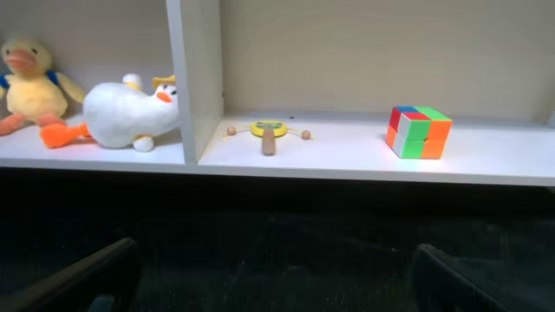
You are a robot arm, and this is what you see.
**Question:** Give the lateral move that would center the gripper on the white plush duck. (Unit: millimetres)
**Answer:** Left by 167 mm.

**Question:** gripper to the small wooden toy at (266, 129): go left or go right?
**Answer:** Left.

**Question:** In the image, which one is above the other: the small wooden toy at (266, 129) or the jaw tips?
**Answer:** The small wooden toy at (266, 129).

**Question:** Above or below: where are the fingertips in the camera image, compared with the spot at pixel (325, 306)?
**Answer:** Above.

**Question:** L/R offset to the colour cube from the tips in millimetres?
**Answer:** Right by 157 mm.

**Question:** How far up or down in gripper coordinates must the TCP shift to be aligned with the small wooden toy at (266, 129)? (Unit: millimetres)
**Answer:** Down by 72 mm.

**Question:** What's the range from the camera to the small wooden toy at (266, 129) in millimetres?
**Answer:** 380 mm.

